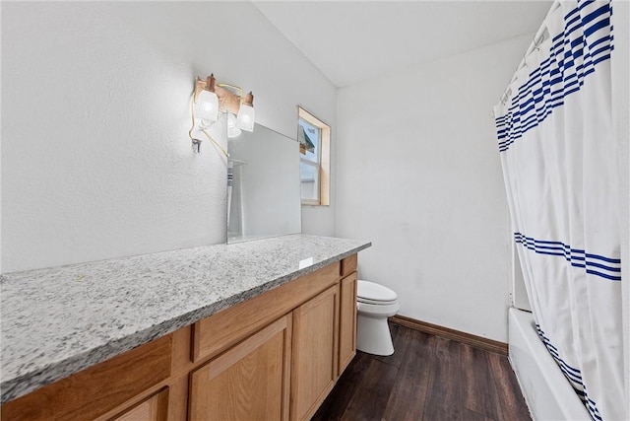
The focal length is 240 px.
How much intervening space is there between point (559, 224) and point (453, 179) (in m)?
1.11

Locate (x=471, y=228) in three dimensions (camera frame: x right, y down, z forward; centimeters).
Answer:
(131, 15, 198)

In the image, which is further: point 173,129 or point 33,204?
point 173,129

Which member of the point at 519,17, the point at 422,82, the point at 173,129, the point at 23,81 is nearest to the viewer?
the point at 23,81

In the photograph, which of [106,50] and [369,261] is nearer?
[106,50]

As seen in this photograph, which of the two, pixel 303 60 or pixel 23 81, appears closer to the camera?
pixel 23 81

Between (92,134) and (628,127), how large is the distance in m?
1.65

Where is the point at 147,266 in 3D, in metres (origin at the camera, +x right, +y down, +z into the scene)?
(-0.63, 0.21, 0.88)

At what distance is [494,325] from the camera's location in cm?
187

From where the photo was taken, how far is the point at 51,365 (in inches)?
13.9

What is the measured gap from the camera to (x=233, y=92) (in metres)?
1.42

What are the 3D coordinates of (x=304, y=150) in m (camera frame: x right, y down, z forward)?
(-0.10, -0.57, 2.25)

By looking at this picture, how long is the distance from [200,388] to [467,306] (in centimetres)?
211

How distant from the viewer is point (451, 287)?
2.04 meters

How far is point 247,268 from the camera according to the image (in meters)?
0.91

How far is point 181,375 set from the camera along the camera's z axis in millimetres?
583

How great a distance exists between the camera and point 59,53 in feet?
2.75

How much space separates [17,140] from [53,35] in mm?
396

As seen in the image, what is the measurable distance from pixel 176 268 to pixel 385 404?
1340 mm

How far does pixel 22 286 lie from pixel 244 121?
114 centimetres

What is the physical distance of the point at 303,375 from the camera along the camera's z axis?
3.39ft

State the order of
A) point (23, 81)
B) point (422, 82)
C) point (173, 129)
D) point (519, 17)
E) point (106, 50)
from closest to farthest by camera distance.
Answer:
point (23, 81) → point (106, 50) → point (173, 129) → point (519, 17) → point (422, 82)

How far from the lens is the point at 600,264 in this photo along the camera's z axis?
703mm
